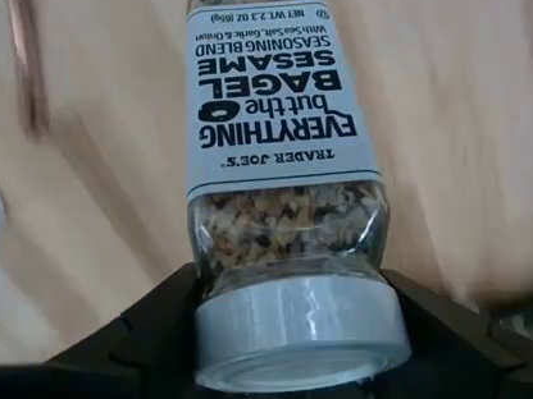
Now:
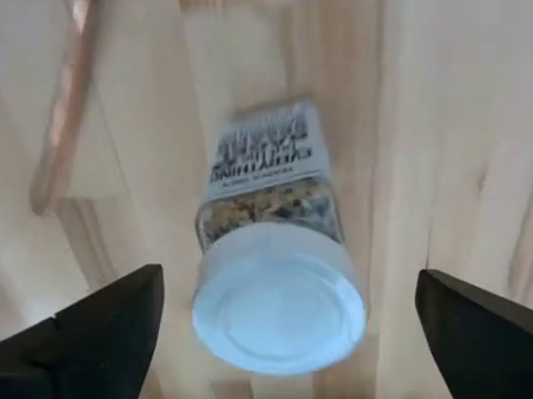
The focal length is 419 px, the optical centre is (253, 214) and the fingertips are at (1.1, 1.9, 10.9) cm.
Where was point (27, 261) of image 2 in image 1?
[43, 206]
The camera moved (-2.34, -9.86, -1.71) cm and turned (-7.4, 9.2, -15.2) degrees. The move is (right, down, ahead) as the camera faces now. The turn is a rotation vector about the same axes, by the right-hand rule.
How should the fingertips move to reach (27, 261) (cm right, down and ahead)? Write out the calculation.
Match in image 1: (43, 206)
Lens distortion: small
With the camera's turn undone = (43, 206) rotated by (7.4, -9.2, 15.2) degrees = (-36, 77)
Parallax in y = 77 − 261 = -184 px
Pixels from centre = 77 − 214 = -137 px
Depth = (focal length × move down − pixels from centre × move ahead) ÷ parallax = (419 × (-9.86) − (-137) × (-1.71)) ÷ (-184) = (-4131.34 − 234.27) ÷ (-184) = -4365.61 ÷ (-184) = 23.7 cm
Right of the camera = (x − centre x) × depth ÷ focal length = (27 − 253) × 23.7 ÷ 419 = -12.8 cm
Down from the camera = (y − centre y) × depth ÷ focal length = (261 − 214) × 23.7 ÷ 419 = 2.7 cm
From the fingertips = (right, down, depth) − fingertips = (-12.8, 2.7, 23.7) − (1.1, 1.9, 10.9) = (-13.9, 0.8, 12.8) cm
Between the fingers? no
